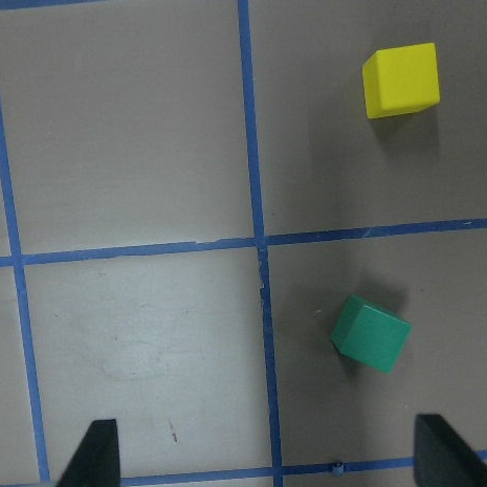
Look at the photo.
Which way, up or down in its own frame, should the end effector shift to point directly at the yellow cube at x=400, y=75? up
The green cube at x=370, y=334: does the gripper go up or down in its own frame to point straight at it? down
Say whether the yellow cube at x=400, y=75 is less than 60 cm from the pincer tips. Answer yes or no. yes
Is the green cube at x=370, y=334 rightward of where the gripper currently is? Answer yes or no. yes
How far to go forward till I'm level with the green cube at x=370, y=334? roughly 27.1 cm
